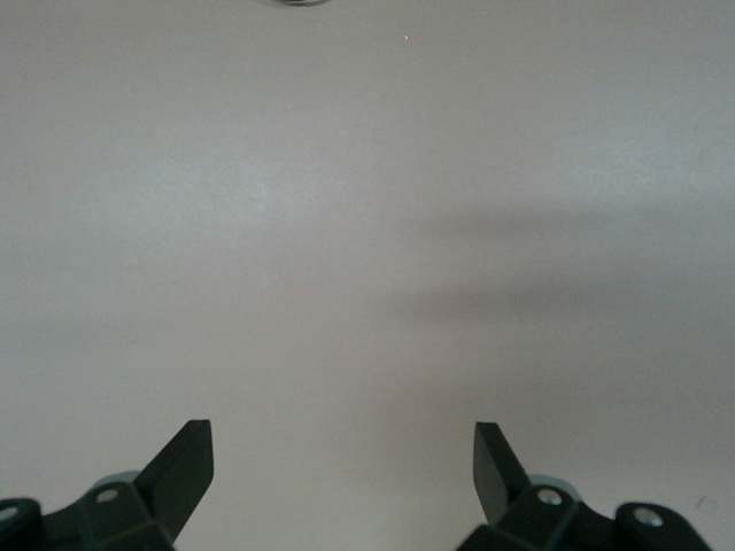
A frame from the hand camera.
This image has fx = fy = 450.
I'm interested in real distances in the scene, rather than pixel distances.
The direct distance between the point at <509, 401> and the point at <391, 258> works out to 236 mm.
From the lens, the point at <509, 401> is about 563 mm away.
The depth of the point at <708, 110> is 493 mm.
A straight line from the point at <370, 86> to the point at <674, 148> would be 352 mm long.
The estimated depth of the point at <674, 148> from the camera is 500 mm.
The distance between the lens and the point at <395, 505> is 591 mm.
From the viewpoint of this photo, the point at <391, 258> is 537 mm away.
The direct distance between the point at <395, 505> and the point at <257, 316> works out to 311 mm.
